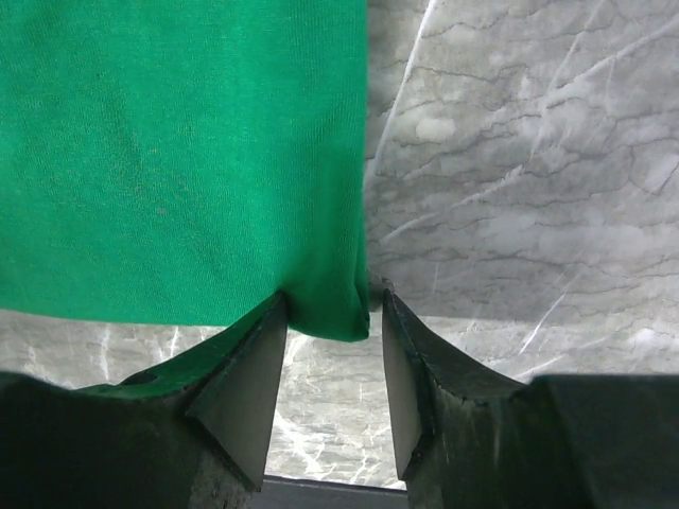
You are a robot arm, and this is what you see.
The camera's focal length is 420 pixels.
Query: Give me the depth of the point at (376, 292). Use centimetres.
Result: About 14.8 cm
Query: Say the depth of the point at (363, 367). Use centimetres.
Result: About 17.3 cm
Query: Looking at this photo, what's the depth of the point at (310, 66) (centimetres)?
Result: About 10.4 cm
Query: Any idea how far the point at (363, 367) is from the point at (419, 82) (centimetres)?
Result: About 11.4 cm
